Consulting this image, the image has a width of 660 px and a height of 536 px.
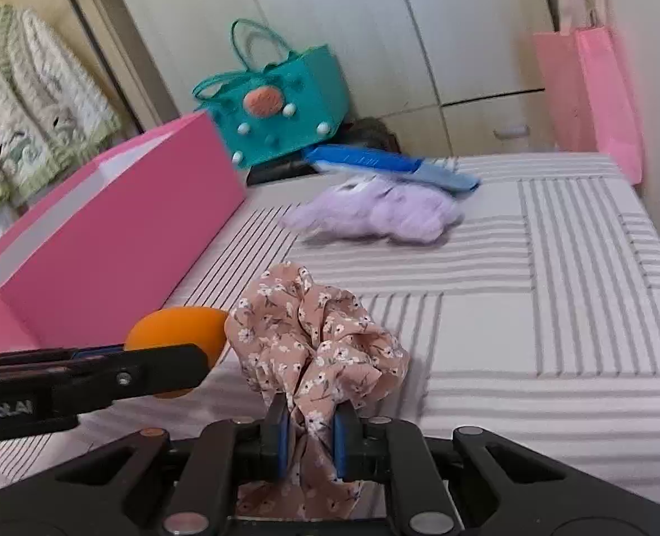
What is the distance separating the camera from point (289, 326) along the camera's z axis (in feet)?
0.505

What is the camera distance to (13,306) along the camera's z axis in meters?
0.202

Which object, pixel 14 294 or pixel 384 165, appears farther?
pixel 384 165

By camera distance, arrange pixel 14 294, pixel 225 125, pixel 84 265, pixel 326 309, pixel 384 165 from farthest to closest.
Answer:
pixel 225 125 → pixel 384 165 → pixel 84 265 → pixel 14 294 → pixel 326 309

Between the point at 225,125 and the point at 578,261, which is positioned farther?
the point at 225,125

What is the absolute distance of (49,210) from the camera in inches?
16.30

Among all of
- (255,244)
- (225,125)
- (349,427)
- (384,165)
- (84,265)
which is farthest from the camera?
(225,125)

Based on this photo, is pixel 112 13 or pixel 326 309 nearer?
pixel 326 309

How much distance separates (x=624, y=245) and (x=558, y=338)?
0.095 meters

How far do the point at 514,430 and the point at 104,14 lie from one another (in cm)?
151.0

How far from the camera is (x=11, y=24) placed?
2.806 ft

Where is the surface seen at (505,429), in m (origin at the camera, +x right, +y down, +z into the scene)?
(0.075, 0.066, 0.155)

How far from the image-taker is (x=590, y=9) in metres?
0.511

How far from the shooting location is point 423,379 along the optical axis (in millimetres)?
192

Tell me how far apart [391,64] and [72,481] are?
1.086 m

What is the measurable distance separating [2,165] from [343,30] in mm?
1006

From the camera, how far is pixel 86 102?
1091 mm

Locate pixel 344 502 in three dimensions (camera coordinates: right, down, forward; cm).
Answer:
(0.5, 7.3, 11.5)

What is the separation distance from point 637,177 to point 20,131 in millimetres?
1470

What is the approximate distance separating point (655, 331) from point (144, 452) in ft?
0.734

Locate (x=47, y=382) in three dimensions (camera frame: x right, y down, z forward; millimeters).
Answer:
(-83, 32, 98)

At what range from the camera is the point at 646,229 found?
220mm

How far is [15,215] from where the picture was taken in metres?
0.983
